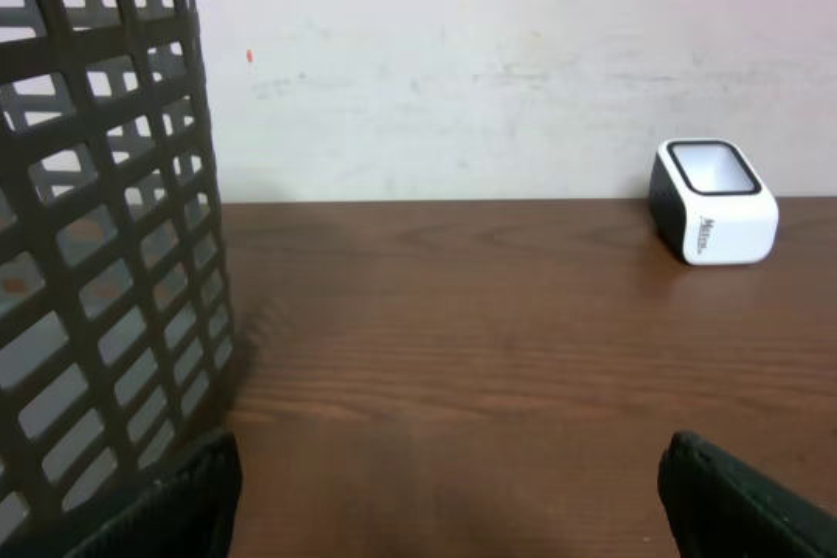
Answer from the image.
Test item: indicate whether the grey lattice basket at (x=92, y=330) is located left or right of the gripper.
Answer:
left
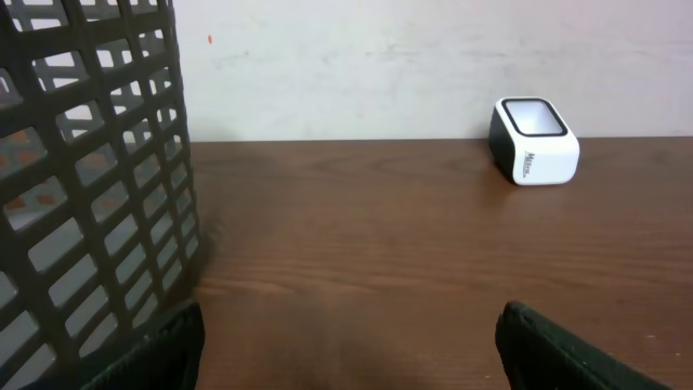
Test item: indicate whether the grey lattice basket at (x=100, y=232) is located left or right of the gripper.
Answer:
left
